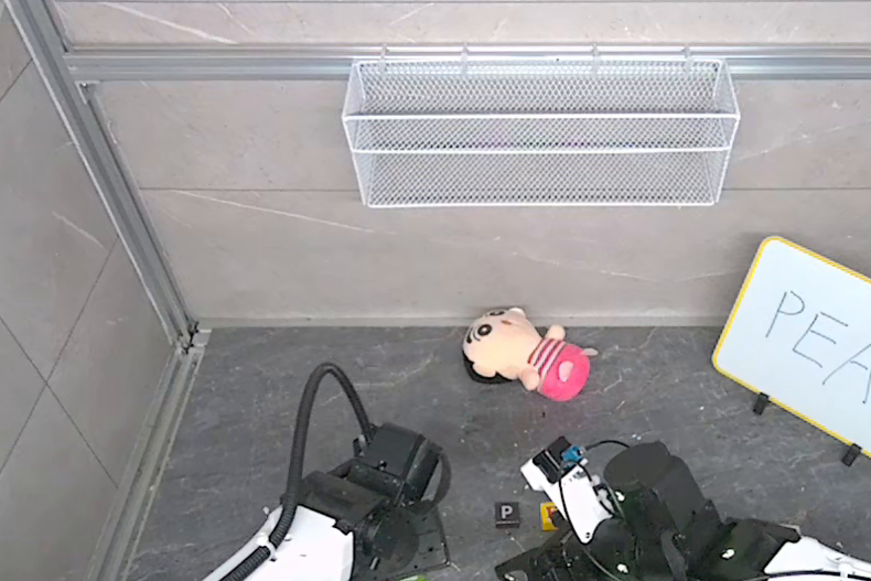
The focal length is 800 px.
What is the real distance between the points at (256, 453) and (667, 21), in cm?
74.8
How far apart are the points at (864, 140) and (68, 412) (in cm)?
105.5
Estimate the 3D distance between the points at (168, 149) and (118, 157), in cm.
6.2
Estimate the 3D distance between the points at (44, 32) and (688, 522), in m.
0.866
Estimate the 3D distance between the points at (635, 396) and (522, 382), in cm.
16.7
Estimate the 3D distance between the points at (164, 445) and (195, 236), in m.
0.300
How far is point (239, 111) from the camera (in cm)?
99.7
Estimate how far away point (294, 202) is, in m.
1.097
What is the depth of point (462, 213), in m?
1.114
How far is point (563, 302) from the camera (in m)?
1.248
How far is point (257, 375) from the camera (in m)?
1.174
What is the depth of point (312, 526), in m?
0.588
